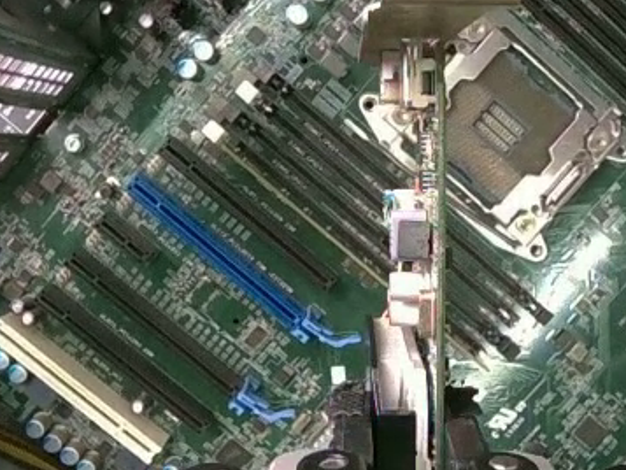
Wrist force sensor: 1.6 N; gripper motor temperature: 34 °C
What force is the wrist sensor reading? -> The wrist force sensor reads 1.6 N.
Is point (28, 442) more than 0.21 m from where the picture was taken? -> Yes
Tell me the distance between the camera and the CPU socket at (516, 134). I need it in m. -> 0.281
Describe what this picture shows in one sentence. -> A gripper holds a circuit card, seen edge-on, above a green computer motherboard with black, blue and cream slots and an empty CPU socket.
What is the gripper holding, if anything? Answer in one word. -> Card
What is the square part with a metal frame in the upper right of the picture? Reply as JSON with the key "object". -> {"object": "CPU socket"}
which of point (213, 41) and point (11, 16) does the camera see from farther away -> point (213, 41)
